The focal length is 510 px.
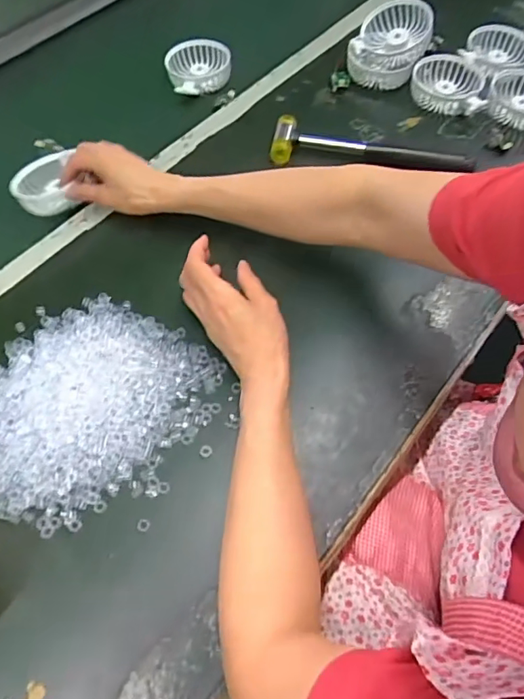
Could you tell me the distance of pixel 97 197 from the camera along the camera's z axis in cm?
56.4

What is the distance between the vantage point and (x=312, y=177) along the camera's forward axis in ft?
1.54

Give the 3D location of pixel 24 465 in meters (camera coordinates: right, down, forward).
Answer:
(-0.191, 0.093, 0.430)

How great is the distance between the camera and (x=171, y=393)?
46.1 centimetres

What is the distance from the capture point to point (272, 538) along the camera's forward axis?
1.191 feet

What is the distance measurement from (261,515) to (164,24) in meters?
1.03

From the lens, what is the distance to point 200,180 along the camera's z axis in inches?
20.43

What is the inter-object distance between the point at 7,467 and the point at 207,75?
578 millimetres

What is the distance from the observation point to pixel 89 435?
0.43 m

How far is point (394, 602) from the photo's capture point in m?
0.43

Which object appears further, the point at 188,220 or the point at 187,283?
the point at 188,220

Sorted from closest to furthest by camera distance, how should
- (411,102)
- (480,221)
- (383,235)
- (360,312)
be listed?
(480,221), (383,235), (360,312), (411,102)

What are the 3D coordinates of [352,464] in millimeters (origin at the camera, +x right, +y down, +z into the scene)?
(77, 97, 435)

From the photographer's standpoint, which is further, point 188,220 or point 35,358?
point 188,220

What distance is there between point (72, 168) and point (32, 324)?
0.18m

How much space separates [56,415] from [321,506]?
23.1 centimetres

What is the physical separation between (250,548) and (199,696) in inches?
4.29

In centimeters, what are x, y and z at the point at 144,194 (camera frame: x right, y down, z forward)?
(-12.0, -16.0, 52.7)

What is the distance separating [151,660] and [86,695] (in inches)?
1.84

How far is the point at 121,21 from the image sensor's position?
3.140ft

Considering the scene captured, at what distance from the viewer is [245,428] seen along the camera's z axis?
1.350ft

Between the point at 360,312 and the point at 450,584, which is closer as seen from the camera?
the point at 450,584

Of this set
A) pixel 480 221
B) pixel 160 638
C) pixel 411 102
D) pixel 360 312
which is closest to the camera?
pixel 480 221
